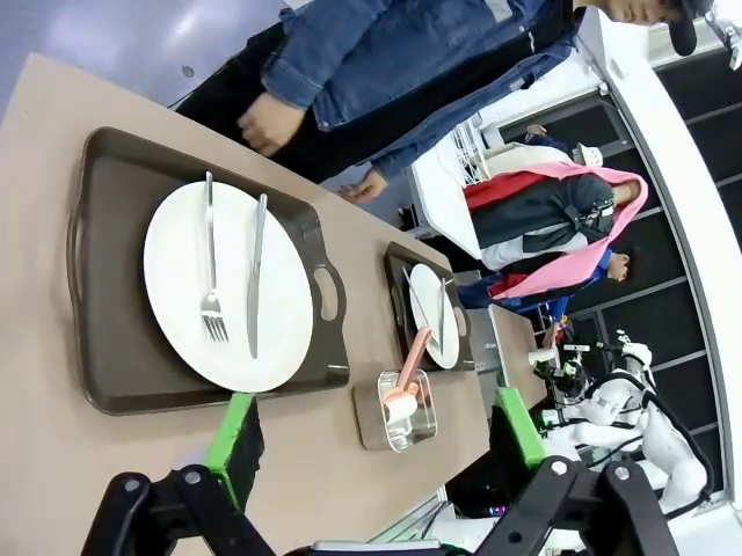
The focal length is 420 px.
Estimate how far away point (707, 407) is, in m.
3.35
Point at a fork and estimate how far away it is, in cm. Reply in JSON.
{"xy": [212, 319], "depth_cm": 43.4}
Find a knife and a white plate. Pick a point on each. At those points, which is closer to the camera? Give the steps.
Knife: pixel (253, 286), depth ≈ 50.1 cm
White plate: pixel (426, 283), depth ≈ 100.4 cm
Depths: 50.1 < 100.4
Closer: knife
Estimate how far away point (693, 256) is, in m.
3.33
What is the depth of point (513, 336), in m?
2.30
